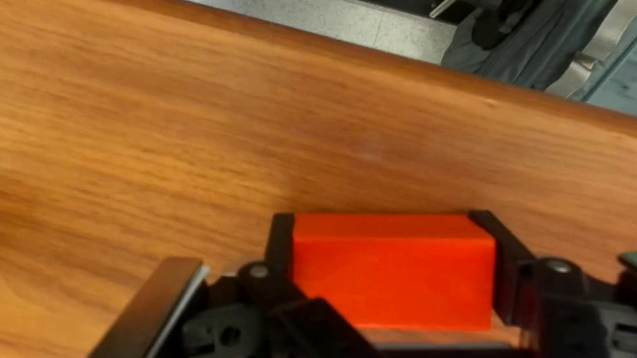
Estimate depth: the orange block at column 396, row 282. approx. 14.6 centimetres
Is the spot at column 330, row 214 nearer the camera than the spot at column 284, row 355, or is it the reverse? the spot at column 284, row 355
Would you say the spot at column 345, row 57 lies more than 10 centimetres from where the camera is? yep
